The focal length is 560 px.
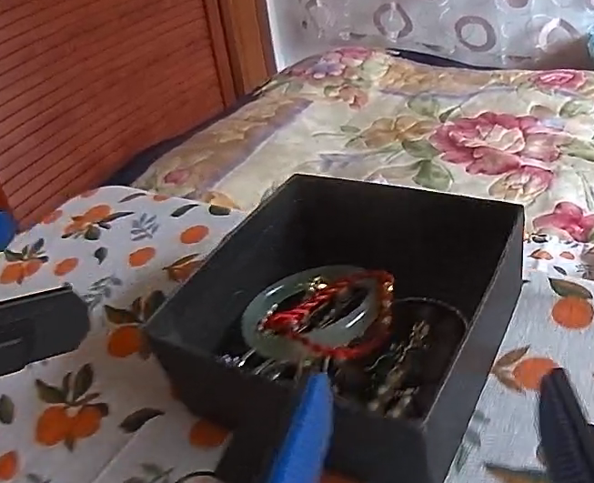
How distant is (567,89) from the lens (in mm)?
1129

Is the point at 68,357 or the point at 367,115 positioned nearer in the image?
the point at 68,357

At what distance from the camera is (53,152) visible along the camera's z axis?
3.256 feet

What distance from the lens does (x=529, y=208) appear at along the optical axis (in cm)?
80.0

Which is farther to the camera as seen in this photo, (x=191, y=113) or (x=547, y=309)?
(x=191, y=113)

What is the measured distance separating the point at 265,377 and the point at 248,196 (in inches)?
30.50

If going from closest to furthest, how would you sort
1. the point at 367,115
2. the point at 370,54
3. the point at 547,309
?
the point at 547,309 < the point at 367,115 < the point at 370,54

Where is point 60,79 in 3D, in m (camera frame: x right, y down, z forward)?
(-0.464, -0.298, 0.974)

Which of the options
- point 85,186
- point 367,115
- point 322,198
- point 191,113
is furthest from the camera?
point 191,113

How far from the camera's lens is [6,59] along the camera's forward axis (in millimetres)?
863

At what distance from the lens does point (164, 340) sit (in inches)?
8.59

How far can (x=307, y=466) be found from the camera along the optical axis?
9.6 centimetres

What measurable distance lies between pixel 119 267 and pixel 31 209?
70.8cm

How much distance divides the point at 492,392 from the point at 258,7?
2.29 metres

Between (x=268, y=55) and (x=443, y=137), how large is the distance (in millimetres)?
1507

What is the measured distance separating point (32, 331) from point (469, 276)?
7.68 inches

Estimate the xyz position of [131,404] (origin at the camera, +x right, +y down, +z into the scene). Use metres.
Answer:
(-0.088, 0.081, 0.272)

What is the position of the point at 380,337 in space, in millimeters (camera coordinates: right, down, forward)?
(35, 41, 234)

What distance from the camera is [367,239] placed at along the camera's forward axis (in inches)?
11.43

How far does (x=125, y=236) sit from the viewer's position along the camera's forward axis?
0.41 m

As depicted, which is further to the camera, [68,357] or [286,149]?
[286,149]

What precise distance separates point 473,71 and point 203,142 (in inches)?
27.31

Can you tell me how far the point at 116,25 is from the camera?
1062 millimetres
